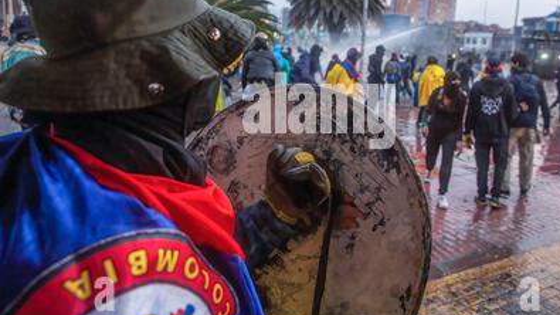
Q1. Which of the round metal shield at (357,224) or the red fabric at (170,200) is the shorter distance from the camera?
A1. red fabric

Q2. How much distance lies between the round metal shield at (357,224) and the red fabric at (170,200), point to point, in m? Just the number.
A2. 0.507

